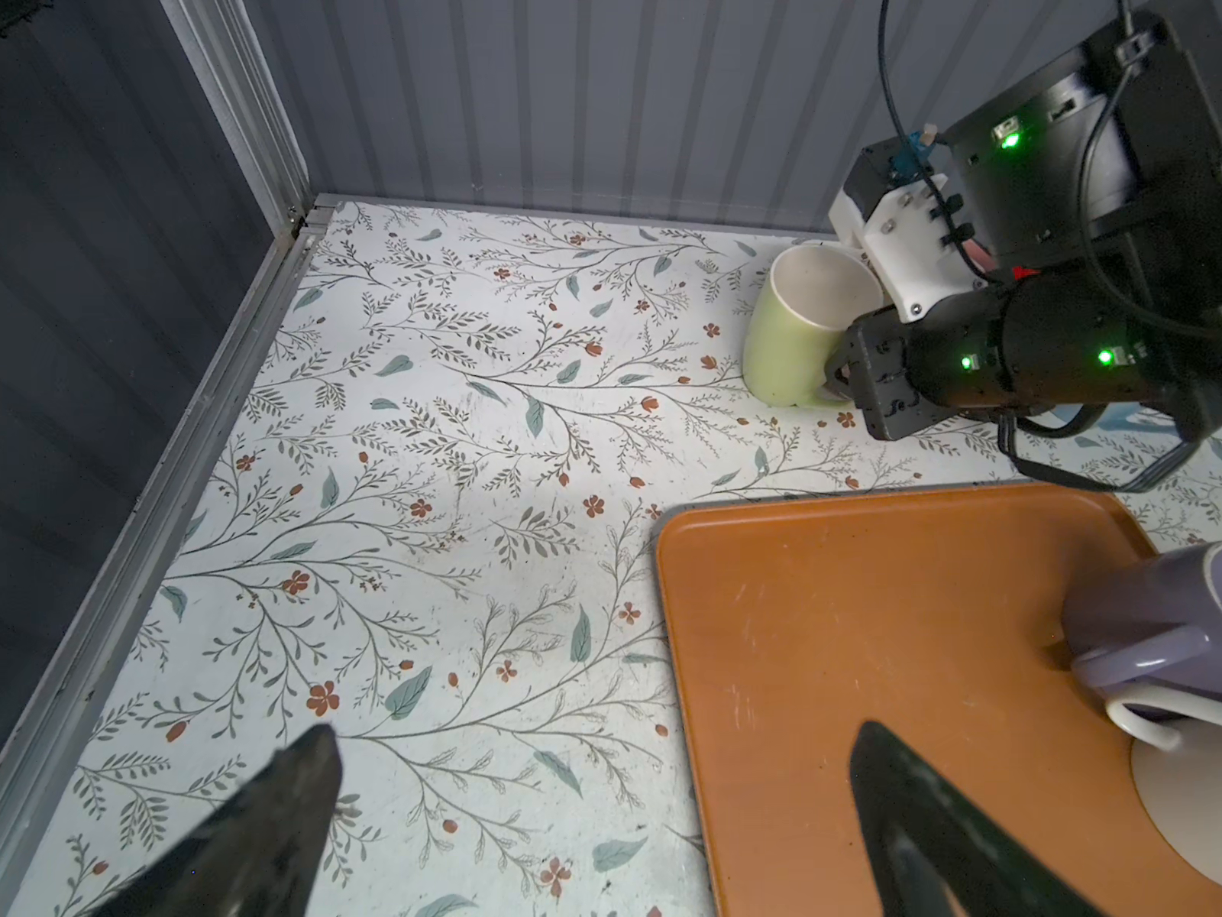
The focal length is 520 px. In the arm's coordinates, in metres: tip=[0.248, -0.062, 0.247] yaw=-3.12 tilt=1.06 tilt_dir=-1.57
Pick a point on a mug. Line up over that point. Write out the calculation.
Mug: at (800, 329)
Where the gripper would land: (570, 808)
Error right in the picture ≈ 0.157 m
Error up in the picture ≈ 0.264 m
Picture right, in the arm's axes = (cos(yaw), sin(yaw)) = (cos(-3.12), sin(-3.12)) = (-1.000, -0.022)
Picture up, in the arm's axes = (-sin(yaw), cos(yaw)) = (0.022, -1.000)
Move = error right × picture right + error up × picture up = 0.157 × (-1.000, -0.022) + 0.264 × (0.022, -1.000) = (-0.151, -0.267) m
Target = tip + move = (0.248, -0.062) + (-0.151, -0.267) = (0.097, -0.329) m
Distance to move = √((-0.151)² + (-0.267)²) = 0.307 m
Lined up before moving (within 0.02 m)? 0.307 ≥ 0.02, so no
